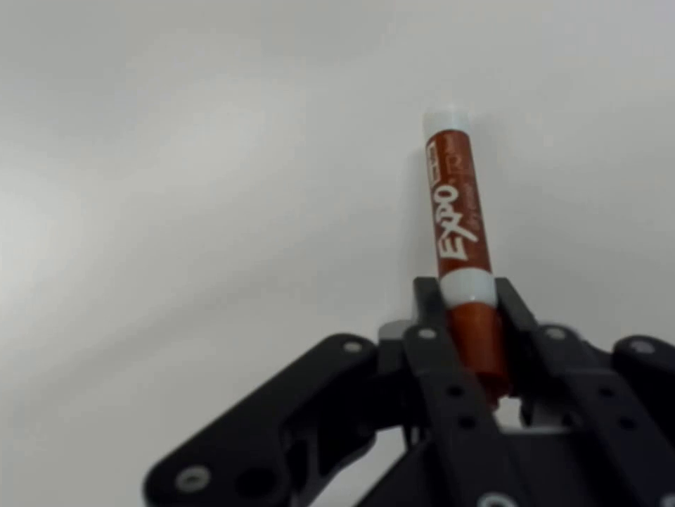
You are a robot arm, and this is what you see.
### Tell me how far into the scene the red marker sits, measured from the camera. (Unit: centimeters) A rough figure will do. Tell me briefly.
About 18 centimetres.

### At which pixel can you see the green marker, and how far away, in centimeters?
I'd need a view that shows the green marker, and this one doesn't.

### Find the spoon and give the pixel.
I can't spot any spoon.

